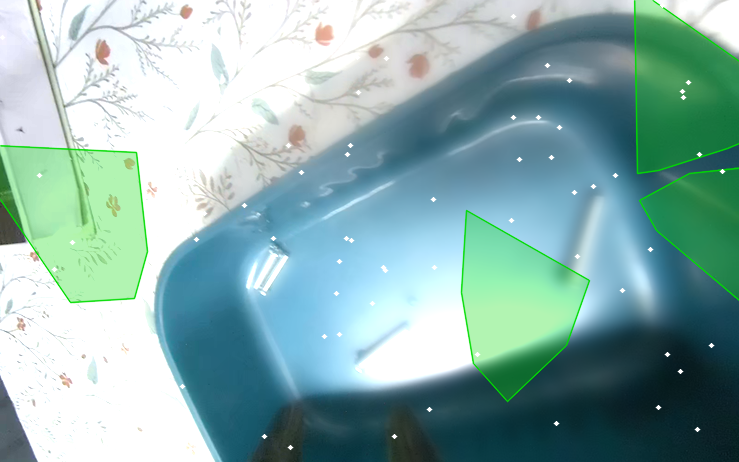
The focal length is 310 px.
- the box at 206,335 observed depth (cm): 18
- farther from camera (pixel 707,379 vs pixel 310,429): pixel 310,429
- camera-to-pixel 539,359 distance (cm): 17
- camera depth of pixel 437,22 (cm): 16
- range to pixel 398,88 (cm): 17
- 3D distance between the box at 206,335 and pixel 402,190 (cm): 14
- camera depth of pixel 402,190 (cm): 18
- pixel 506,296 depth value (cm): 18
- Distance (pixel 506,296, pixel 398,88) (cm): 12
